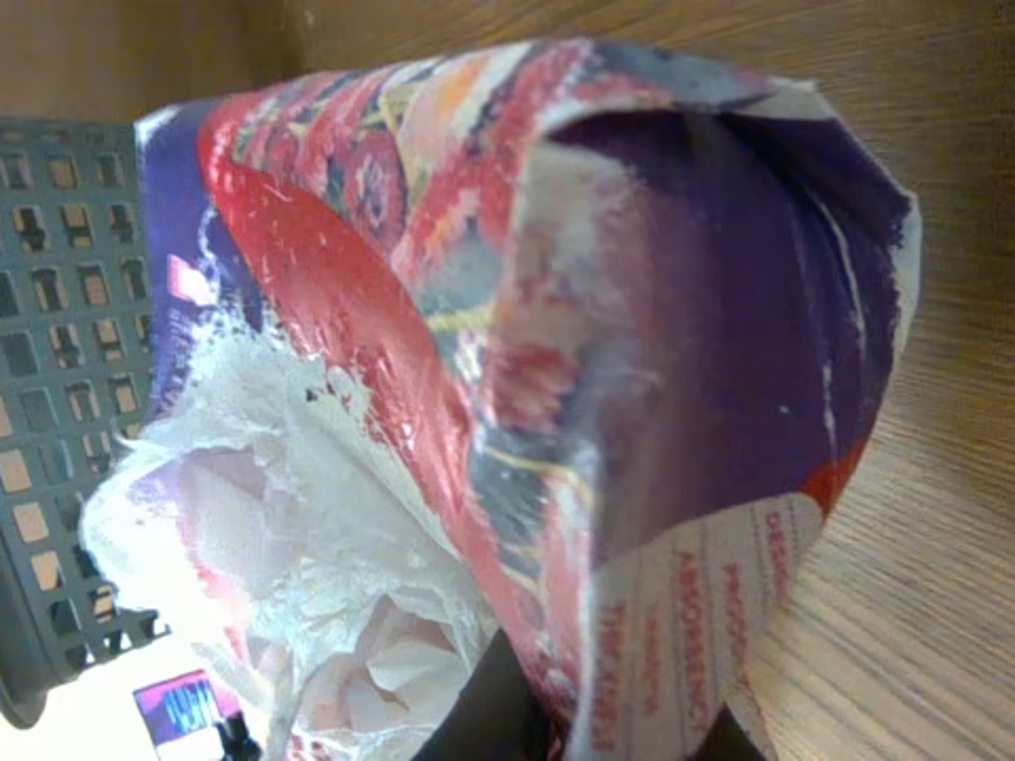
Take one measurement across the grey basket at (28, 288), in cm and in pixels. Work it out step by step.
Actual size ≈ 38.5 cm
Opposite edges: (20, 121), (40, 711)
Apparent size = √((40 − 20)² + (711 − 121)²) = 590 px
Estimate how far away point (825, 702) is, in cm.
17.3
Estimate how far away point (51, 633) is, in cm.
44.9
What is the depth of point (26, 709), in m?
0.456
